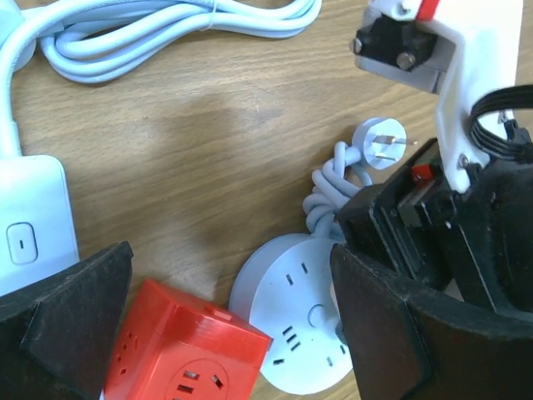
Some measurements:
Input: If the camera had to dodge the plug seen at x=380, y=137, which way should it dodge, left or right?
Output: Left
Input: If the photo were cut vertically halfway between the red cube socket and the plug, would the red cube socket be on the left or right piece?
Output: Left
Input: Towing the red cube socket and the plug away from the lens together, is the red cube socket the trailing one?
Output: Yes
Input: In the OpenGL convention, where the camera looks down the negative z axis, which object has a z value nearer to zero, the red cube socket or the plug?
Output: The red cube socket
